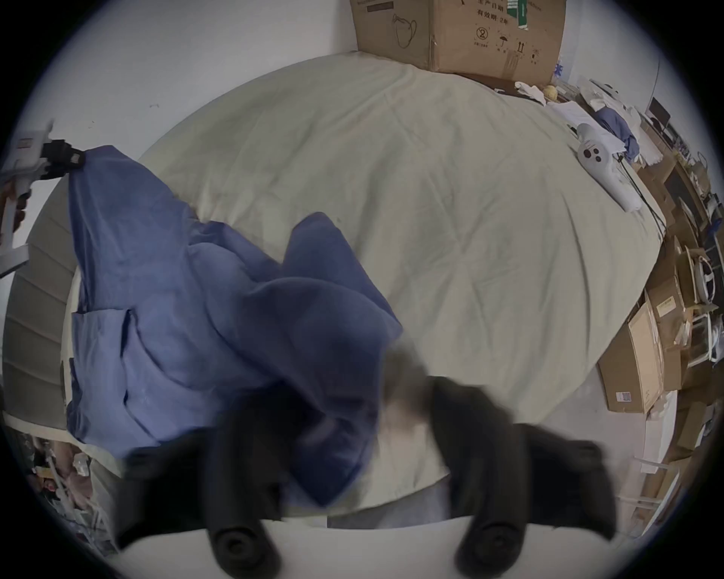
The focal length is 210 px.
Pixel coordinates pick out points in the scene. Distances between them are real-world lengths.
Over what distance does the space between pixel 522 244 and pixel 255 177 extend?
260mm

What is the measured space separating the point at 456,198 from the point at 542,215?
88 millimetres

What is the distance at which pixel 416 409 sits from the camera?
10.8 centimetres

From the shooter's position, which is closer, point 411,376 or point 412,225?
point 411,376

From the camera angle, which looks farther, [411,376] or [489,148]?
[489,148]

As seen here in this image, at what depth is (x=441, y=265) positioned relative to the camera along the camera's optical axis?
13.6 centimetres

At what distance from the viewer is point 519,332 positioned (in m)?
0.114

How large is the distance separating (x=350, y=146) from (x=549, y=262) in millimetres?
215

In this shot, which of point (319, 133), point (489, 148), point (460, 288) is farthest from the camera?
point (319, 133)

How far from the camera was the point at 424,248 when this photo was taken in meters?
0.142

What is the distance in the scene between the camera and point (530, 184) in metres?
0.158

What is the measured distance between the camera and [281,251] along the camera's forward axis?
15.1 centimetres

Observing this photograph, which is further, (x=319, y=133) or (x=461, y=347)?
(x=319, y=133)

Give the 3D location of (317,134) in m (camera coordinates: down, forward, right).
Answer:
(-0.186, 0.209, -0.052)

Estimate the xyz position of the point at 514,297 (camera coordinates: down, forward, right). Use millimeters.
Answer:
(5, 122, 104)

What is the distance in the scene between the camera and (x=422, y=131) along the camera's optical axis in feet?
0.645

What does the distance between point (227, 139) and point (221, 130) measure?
0.091 m

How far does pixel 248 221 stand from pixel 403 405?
7.35 inches

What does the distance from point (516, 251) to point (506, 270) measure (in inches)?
0.87

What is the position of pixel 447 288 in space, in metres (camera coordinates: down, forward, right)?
(-0.001, 0.130, 0.054)

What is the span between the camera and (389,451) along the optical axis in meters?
0.100

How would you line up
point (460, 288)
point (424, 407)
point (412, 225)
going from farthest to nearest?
1. point (412, 225)
2. point (460, 288)
3. point (424, 407)

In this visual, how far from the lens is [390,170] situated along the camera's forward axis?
0.569ft
